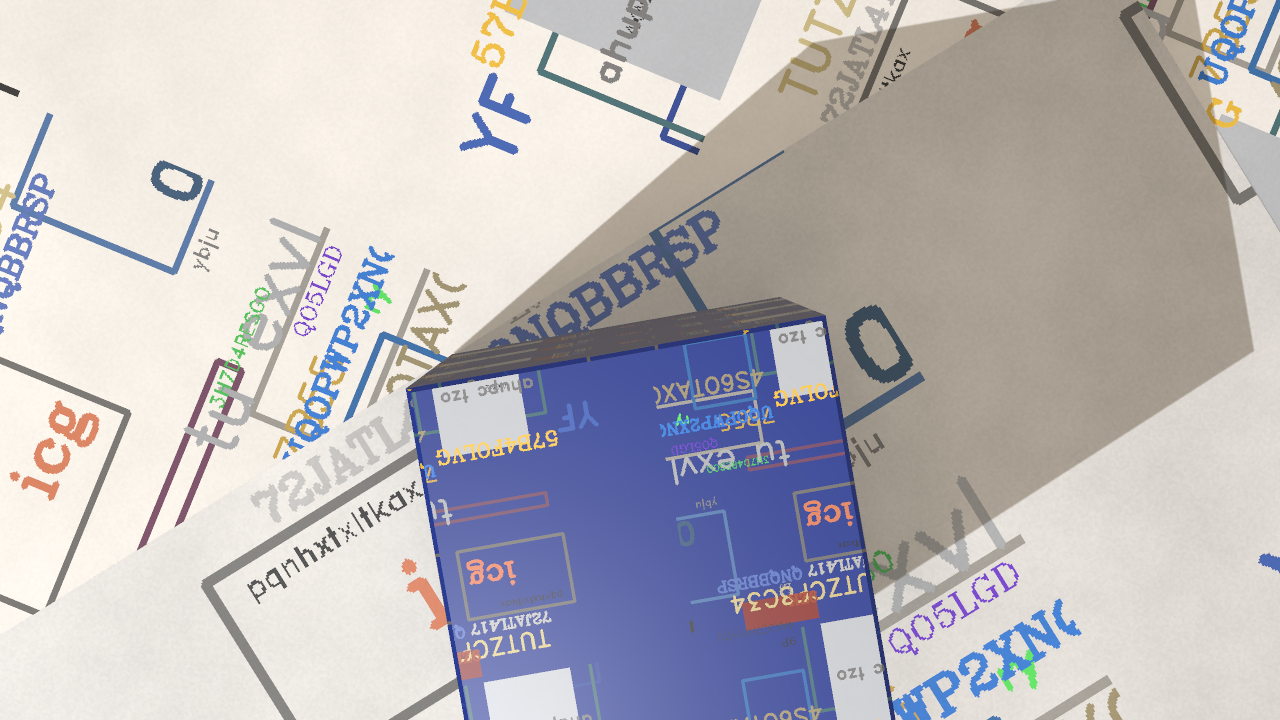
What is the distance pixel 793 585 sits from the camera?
2.172 ft

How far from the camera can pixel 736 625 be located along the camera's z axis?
2.172ft

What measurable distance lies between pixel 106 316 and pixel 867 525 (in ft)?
0.56

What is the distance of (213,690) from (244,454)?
0.05 metres

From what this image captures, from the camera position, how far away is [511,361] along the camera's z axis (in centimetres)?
71.2

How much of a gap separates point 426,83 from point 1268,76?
181mm

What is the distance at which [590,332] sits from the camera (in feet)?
2.71

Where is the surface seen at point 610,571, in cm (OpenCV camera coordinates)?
(-0.5, 3.6, 66.2)

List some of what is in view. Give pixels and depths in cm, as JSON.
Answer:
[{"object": "box", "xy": [652, 523], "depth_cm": 66.1}]

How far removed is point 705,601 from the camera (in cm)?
66.2

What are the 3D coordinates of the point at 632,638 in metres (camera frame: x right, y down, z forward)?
(-0.001, 0.047, 0.662)

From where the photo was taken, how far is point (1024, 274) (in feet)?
2.78

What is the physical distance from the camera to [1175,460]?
85.0 centimetres

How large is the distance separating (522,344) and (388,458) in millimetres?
46

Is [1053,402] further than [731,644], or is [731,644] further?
[1053,402]

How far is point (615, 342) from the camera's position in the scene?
718 millimetres

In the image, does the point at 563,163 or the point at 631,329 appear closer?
the point at 631,329

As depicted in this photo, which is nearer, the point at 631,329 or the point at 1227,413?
the point at 631,329
